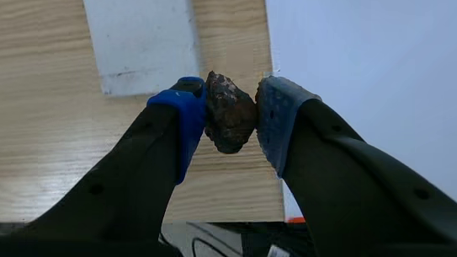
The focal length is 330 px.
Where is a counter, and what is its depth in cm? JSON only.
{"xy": [7, 136], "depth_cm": 23.6}
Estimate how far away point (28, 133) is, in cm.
23.1
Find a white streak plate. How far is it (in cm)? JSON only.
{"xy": [134, 1], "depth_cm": 18.5}
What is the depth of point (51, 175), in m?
0.23
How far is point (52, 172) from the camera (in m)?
0.23
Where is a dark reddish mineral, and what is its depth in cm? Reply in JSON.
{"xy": [231, 113], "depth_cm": 13.5}
